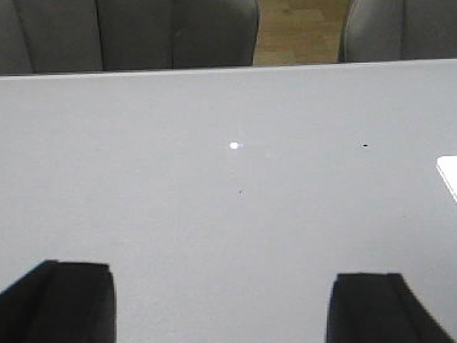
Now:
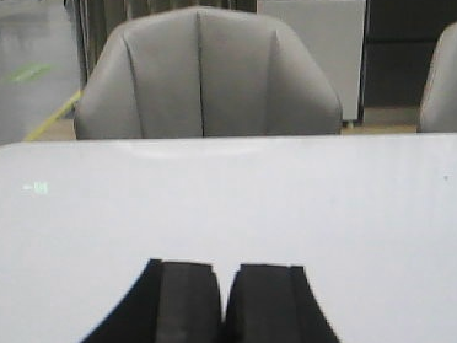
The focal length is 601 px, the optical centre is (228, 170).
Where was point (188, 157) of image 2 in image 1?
[75, 106]
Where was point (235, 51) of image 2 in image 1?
out of view
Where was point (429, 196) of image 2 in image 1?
[346, 175]
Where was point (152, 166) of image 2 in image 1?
[31, 125]
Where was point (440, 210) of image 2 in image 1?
[356, 201]
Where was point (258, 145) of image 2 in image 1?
[159, 82]
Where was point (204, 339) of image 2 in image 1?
on the gripper
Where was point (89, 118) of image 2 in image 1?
out of view
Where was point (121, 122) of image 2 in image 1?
out of view
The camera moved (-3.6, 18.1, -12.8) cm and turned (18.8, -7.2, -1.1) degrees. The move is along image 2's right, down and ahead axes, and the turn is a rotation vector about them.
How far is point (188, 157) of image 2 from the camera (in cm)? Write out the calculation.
In image 1: (75, 106)
Lens distortion: small
With the camera's turn undone = (75, 106) rotated by (-18.8, 7.2, 1.1) degrees = (151, 303)
Parallax in y = 303 - 157 = 146 px
Pixels from centre = 303 - 170 = 133 px
Depth = (focal length · move down - pixels from centre · move ahead) / parallax = (601 · 18.1 - 133 · (-12.8)) / 146 = (10878.1 - (-1702.4)) / 146 = 12580.5 / 146 = 86.2 cm
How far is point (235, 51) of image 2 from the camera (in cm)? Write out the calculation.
In image 1: out of view, so can't triangulate
Estimated depth ≈ 120.1 cm
